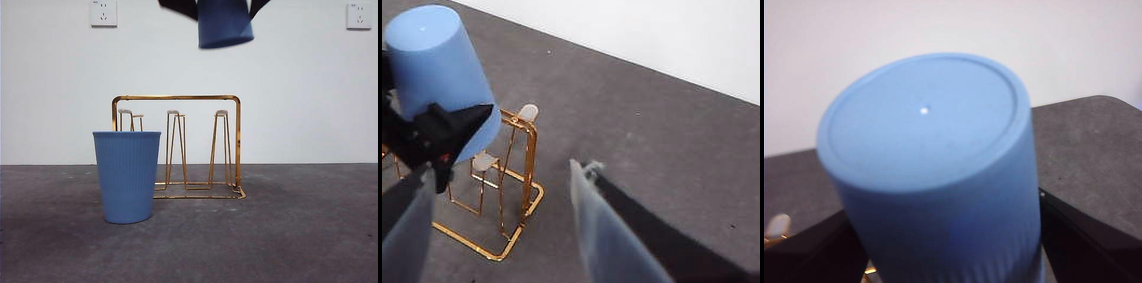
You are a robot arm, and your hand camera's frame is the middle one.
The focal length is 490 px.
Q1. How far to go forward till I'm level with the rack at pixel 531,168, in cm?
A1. Roughly 37.4 cm

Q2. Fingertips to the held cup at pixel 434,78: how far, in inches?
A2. Roughly 8.1 in

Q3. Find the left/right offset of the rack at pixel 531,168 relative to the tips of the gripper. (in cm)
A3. Right: 2.1 cm

